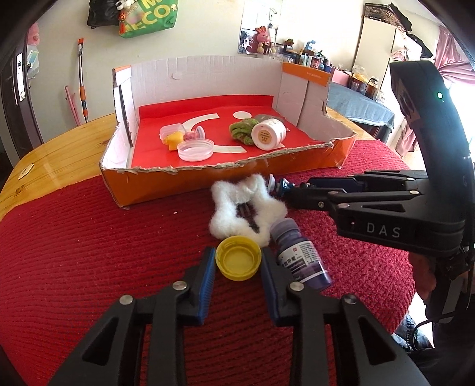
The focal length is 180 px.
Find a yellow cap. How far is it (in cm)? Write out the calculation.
Position in the image: (238, 262)
Edges: (238, 235), (238, 281)
Size in pixels = 281 − 235 = 46 px
Physical size ≈ 3.1 cm
Distance = focal length × physical size ÷ size in pixels = 180 × 3.1 ÷ 46 = 12.1 cm
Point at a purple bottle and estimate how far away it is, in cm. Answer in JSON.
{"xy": [300, 254], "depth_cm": 10.7}
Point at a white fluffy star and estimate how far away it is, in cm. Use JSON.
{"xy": [246, 205], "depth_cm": 15.1}
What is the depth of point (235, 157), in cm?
19.9
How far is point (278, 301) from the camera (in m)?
0.072
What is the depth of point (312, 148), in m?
0.143
